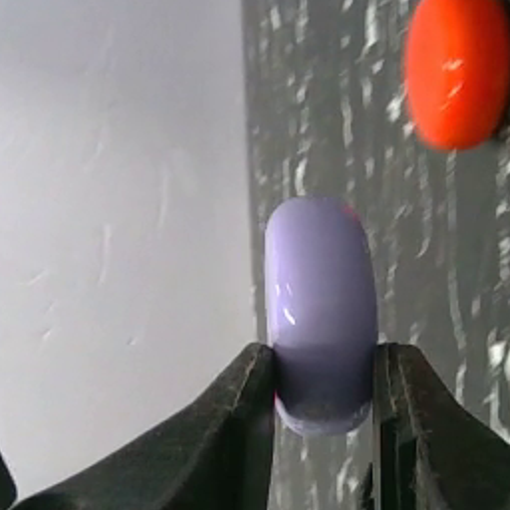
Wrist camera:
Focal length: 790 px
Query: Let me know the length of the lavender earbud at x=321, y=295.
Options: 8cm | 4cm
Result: 4cm
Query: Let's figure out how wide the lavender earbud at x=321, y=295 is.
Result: 2cm
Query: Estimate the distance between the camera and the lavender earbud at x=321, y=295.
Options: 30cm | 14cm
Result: 14cm
